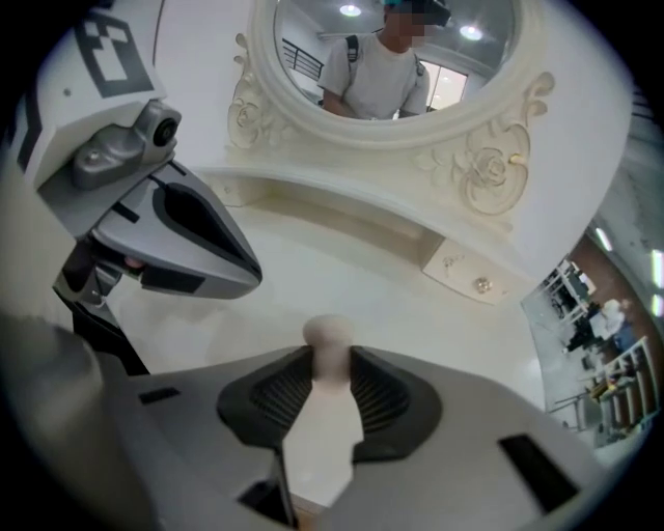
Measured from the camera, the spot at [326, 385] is 10.1 centimetres away.
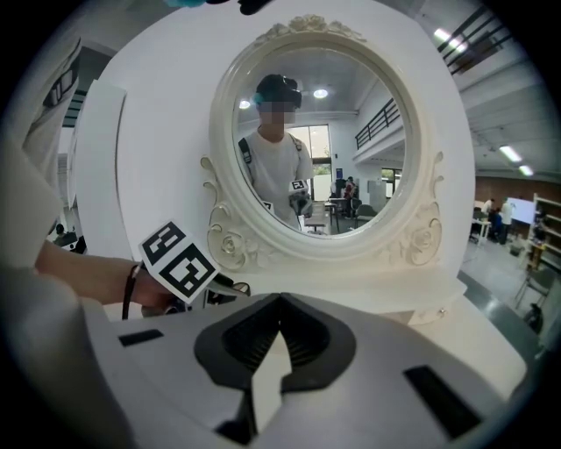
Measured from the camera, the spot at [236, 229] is 32.5 centimetres away.
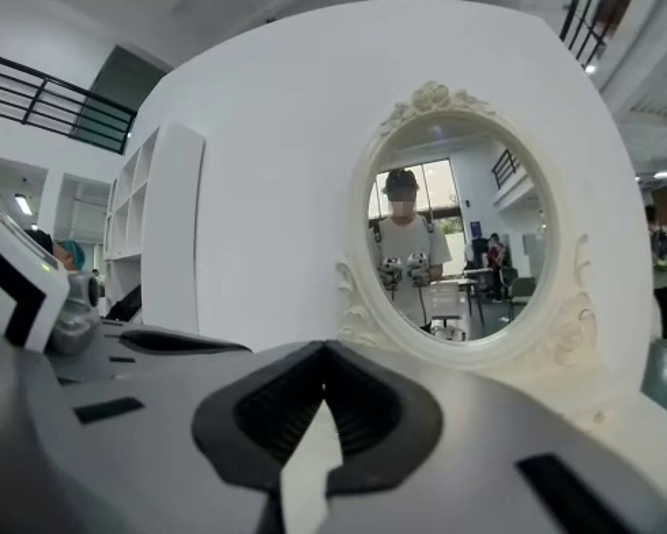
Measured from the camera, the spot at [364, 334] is 51.3 centimetres away.
